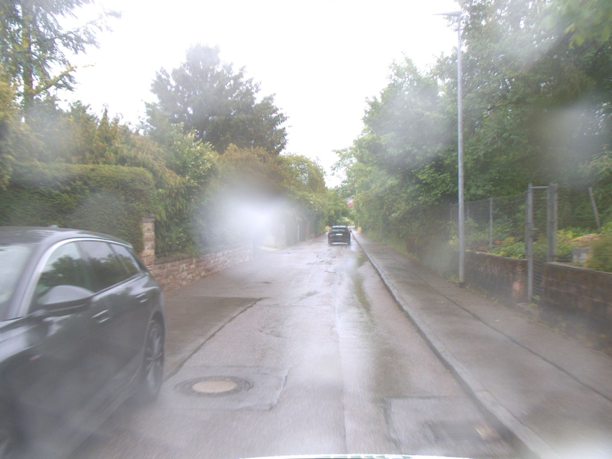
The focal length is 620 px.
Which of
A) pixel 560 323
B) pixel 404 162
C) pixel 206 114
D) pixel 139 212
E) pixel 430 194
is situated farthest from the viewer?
pixel 206 114

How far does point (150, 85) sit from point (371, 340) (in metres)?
18.2

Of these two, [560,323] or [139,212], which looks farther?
[139,212]

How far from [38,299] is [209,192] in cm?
1348

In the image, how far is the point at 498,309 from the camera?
1036 cm

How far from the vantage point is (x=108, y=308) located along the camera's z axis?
14.6 ft

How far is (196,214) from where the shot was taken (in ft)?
53.5

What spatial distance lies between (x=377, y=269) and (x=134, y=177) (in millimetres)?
10237

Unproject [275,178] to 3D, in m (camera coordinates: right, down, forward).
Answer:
(-1.34, -2.12, 27.28)

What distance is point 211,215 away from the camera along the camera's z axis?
17.5m

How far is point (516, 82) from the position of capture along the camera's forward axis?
16.8 meters

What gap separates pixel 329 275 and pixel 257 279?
274 cm

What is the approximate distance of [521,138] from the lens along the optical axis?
594 inches

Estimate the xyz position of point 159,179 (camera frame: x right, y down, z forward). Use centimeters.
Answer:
(-323, -105, 1374)

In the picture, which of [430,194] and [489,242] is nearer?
[489,242]

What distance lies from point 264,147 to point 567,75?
45.9 feet

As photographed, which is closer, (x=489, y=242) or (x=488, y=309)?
(x=488, y=309)

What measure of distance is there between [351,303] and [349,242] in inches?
1370

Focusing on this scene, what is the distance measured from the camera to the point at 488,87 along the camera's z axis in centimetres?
1808

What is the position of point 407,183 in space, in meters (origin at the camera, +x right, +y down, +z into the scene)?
(2.97, -1.30, 18.03)

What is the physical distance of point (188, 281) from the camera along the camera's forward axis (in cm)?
1583

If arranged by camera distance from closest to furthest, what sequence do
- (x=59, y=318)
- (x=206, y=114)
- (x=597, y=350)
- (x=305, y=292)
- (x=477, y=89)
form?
(x=59, y=318), (x=597, y=350), (x=305, y=292), (x=477, y=89), (x=206, y=114)

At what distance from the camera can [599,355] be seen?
6475mm
